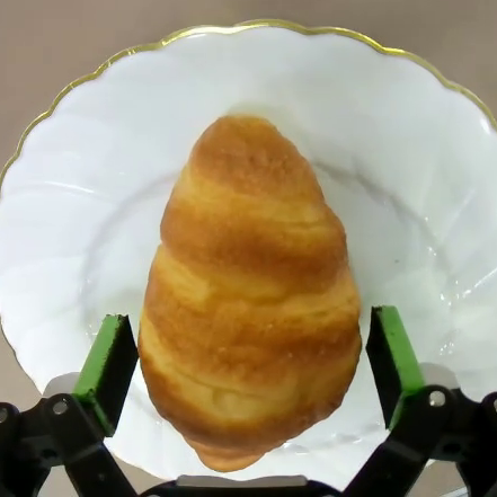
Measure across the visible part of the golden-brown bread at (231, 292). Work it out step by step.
Real span ~ 5.9 cm
Edges: (149, 276), (358, 318)
Apparent span = sqrt((358 - 149)**2 + (318 - 276)**2) = 213 px
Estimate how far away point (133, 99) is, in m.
0.105
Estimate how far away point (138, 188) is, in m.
0.120
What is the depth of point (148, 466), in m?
0.188
